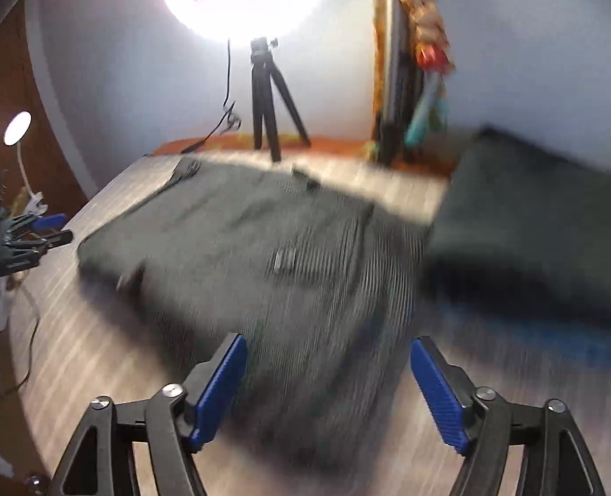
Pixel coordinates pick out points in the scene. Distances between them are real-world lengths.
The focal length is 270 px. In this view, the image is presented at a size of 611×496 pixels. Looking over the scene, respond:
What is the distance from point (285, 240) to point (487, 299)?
16.6 cm

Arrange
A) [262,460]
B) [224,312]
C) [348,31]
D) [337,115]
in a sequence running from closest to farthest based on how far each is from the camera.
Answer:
[262,460] → [224,312] → [348,31] → [337,115]

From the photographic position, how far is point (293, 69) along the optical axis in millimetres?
369

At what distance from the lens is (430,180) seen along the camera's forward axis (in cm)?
31.8

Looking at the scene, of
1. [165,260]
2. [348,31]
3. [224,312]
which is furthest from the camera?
[348,31]

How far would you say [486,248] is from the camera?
138 mm

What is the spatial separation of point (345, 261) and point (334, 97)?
30.6 cm

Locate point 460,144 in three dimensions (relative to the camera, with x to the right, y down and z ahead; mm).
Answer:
(213, -150, 321)

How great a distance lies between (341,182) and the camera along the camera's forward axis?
0.335 m

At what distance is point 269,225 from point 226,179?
4.52 inches

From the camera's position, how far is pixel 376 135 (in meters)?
0.347

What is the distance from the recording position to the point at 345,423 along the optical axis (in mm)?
146

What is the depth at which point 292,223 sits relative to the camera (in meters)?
0.247

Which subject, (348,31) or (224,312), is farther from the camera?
(348,31)

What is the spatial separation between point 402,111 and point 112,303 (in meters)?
0.403

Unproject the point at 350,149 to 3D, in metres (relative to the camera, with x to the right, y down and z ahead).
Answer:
(0.068, -0.154, 0.402)

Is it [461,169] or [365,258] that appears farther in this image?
[461,169]

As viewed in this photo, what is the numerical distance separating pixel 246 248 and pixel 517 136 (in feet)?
1.148

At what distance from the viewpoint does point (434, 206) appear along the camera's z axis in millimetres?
280

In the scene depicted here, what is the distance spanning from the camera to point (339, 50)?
318 mm

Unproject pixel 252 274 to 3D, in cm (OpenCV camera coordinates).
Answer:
(-4.3, 2.1, 21.9)

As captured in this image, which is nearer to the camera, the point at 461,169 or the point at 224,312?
the point at 224,312

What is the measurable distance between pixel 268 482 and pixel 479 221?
0.221 meters
